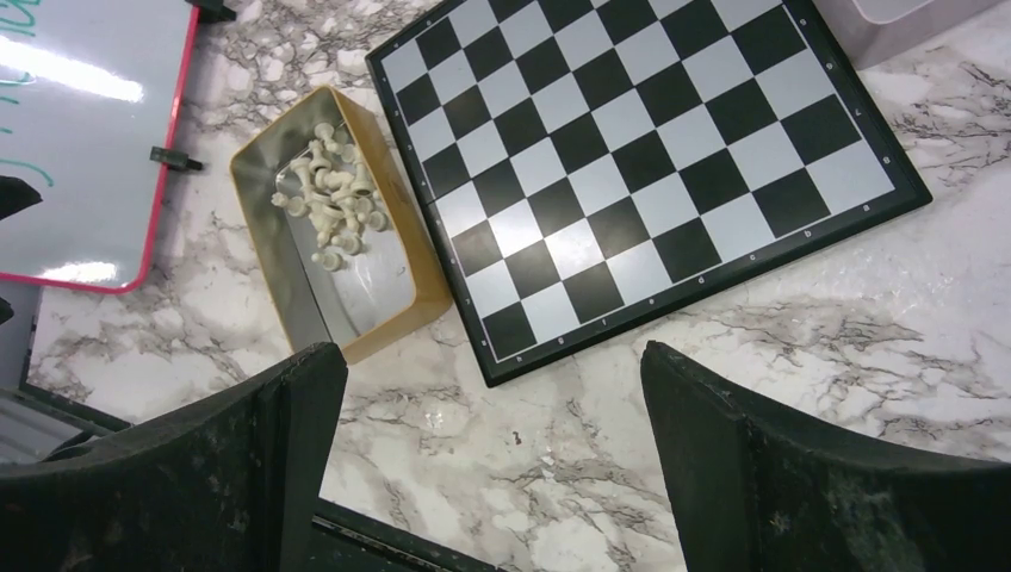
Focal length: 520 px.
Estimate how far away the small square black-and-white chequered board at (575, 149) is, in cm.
32.7
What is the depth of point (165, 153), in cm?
47.0
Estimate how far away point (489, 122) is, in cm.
37.0
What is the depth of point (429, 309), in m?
0.365
